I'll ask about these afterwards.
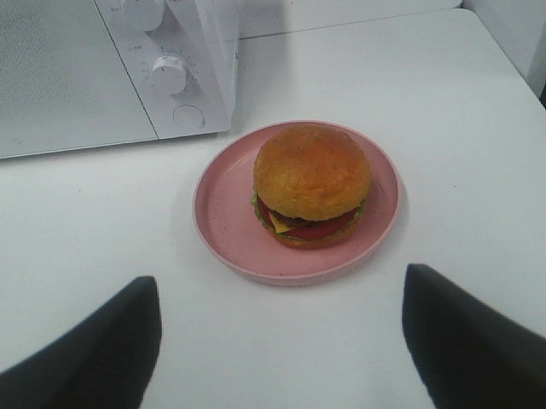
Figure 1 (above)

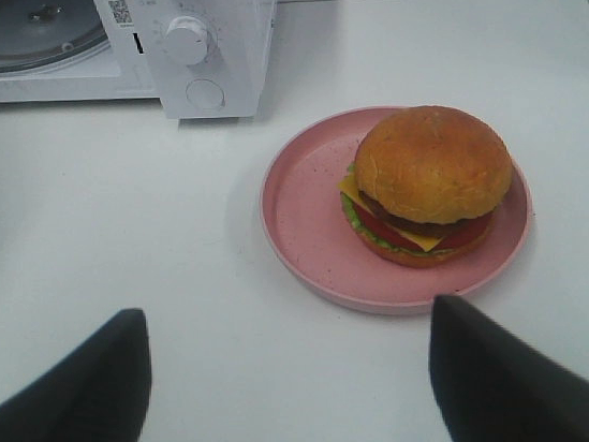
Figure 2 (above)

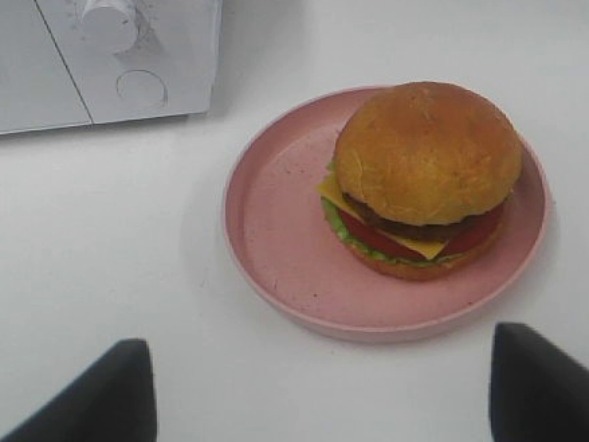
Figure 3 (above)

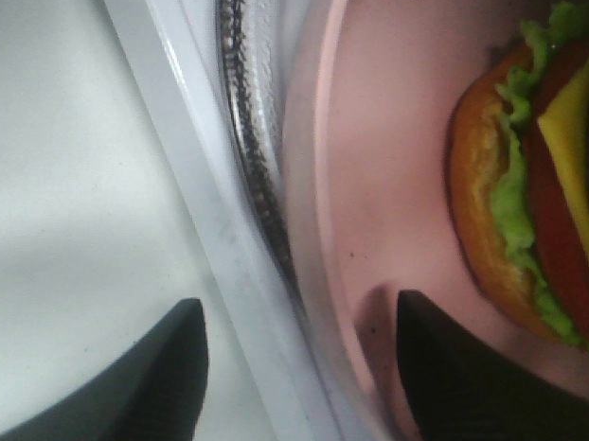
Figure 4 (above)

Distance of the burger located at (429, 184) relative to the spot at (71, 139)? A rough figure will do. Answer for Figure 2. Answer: about 15 inches
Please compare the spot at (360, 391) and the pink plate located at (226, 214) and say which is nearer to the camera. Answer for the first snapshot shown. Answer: the spot at (360, 391)
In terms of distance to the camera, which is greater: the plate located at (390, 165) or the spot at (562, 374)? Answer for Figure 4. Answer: the spot at (562, 374)
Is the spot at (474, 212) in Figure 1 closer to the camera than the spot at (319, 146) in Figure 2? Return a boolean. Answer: true
